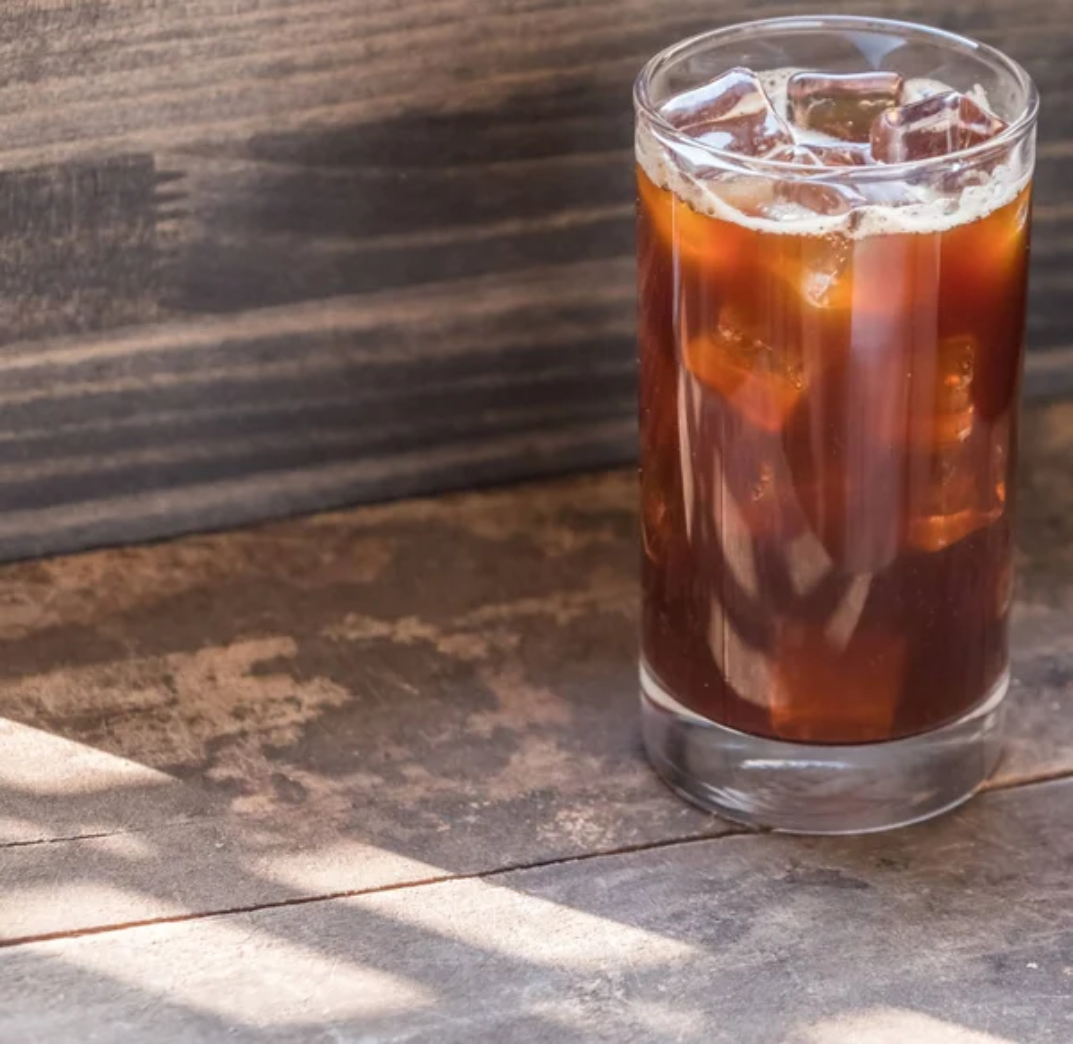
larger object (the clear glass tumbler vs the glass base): The clear glass tumbler
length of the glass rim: 0.069 metres
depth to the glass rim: 0.543 metres
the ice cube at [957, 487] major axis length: 0.027 metres
